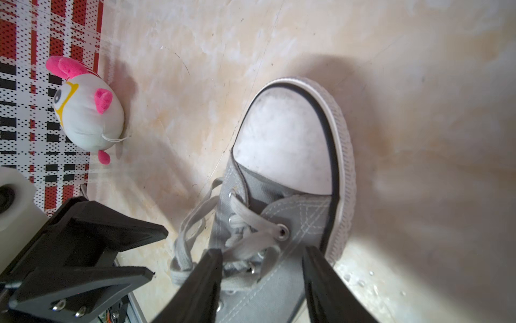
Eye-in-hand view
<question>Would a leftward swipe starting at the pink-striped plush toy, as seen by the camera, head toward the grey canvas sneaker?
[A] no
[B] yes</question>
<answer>[A]</answer>
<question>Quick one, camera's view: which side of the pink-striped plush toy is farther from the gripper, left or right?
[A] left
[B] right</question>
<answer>[A]</answer>
